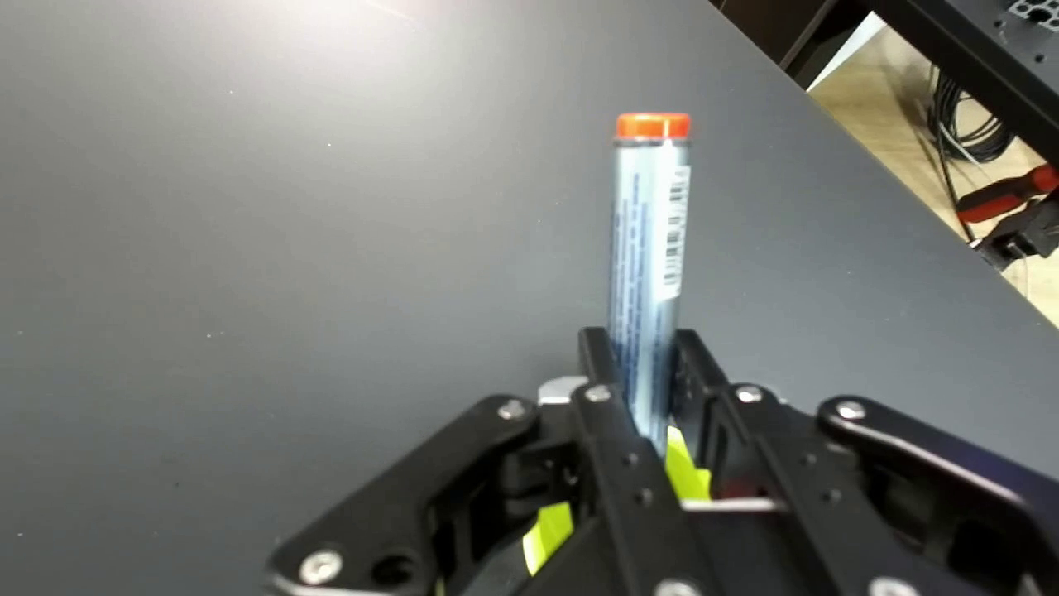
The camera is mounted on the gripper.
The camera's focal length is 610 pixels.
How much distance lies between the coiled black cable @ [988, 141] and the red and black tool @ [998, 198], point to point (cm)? 84.1
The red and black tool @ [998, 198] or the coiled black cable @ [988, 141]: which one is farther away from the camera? coiled black cable
